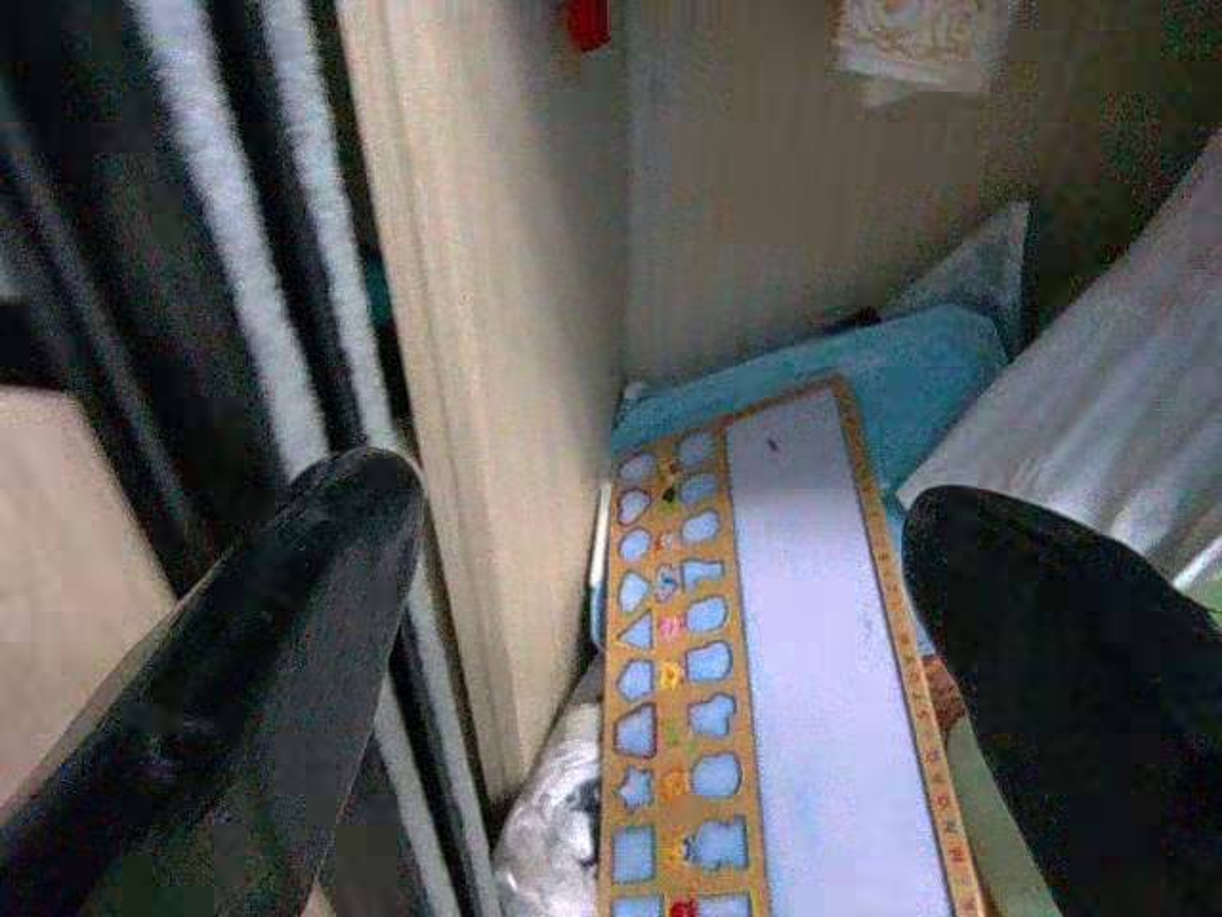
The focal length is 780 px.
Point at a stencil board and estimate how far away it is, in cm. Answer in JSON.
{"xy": [778, 774], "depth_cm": 43.5}
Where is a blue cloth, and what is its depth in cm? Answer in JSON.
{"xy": [913, 371], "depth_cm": 53.6}
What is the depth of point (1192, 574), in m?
0.367
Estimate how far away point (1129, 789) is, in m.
0.062
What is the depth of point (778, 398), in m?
0.582
